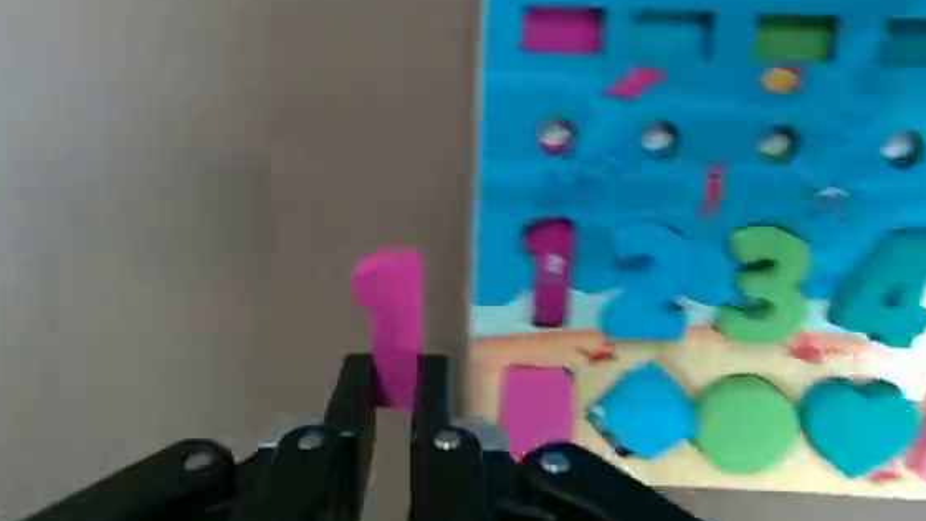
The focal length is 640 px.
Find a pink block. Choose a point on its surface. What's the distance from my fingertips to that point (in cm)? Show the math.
Where the fingertips would meet: at (398, 391), depth ≈ 15.6 cm
Pink block: at (538, 396), depth ≈ 22.1 cm
Ahead = object depth - fingertip depth = 22.1 - 15.6 = 6.5 cm
Right of the fingertips ≈ 4.5 cm
Down from the fingertips ≈ 2.3 cm
Total distance = √(ahead² + right² + down²) = √(6.5² + 4.5² + 2.3²) = 8.2 cm
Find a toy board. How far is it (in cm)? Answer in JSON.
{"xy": [715, 272], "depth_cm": 21.0}
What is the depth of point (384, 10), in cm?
20.2
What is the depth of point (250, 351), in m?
0.23
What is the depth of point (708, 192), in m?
0.21
